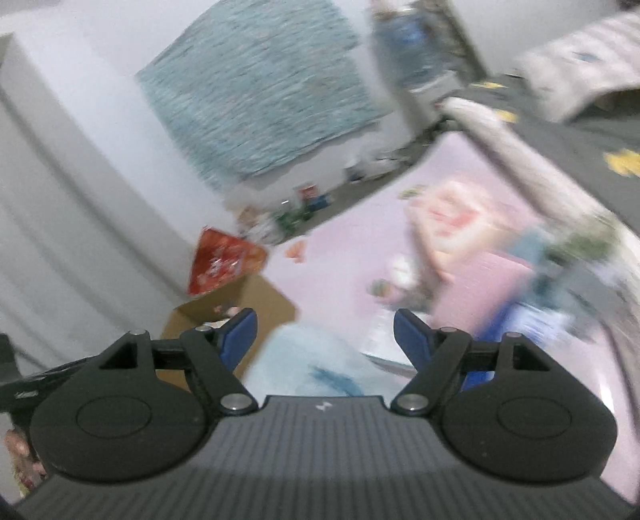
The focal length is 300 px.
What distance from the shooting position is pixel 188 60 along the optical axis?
1.45m

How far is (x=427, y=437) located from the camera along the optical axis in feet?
0.15

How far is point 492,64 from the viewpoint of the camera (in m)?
1.31

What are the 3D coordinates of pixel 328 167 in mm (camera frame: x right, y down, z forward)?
(21, -538, 1872)

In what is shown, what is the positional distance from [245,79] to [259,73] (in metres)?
0.10

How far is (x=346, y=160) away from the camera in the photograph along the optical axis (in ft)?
6.03

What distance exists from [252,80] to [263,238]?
100.1 centimetres

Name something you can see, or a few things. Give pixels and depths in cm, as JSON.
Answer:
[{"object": "box", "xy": [264, 296], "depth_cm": 50.8}]

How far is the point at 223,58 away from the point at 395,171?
1.26 metres

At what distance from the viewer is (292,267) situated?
2.441 feet

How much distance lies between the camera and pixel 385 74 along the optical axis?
148.9cm

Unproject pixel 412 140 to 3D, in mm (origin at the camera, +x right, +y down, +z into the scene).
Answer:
(552, -696, 1728)

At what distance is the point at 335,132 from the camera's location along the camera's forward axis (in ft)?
5.64

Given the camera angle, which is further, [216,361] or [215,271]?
[215,271]

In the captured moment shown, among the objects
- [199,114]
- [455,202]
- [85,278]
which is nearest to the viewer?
[455,202]

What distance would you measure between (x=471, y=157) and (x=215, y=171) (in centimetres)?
175.7

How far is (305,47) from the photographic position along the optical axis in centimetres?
140.4

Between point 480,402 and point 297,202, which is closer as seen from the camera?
point 480,402
